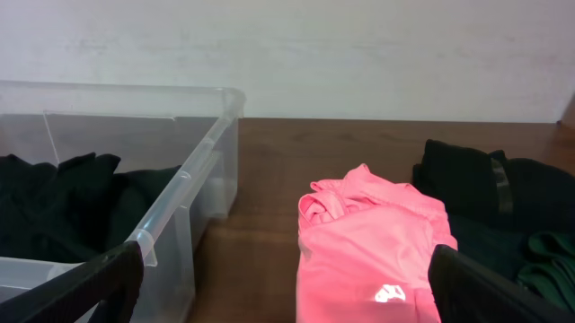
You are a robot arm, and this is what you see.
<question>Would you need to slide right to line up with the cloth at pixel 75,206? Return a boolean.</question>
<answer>False</answer>
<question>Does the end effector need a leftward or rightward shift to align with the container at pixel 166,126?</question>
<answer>Left.</answer>
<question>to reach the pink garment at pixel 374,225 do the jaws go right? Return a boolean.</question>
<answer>True</answer>
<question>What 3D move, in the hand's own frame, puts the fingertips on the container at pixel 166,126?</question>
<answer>Left 15.6 cm / down 4.7 cm / forward 29.0 cm.</answer>
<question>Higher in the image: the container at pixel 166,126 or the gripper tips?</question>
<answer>The container at pixel 166,126.</answer>
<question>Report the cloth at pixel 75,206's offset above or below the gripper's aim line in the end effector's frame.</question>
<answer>Down 7.5 cm.</answer>
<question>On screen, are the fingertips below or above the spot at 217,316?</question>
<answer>Above.</answer>
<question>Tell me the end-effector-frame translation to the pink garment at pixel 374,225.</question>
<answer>Right 7.4 cm / down 8.0 cm / forward 12.9 cm.</answer>
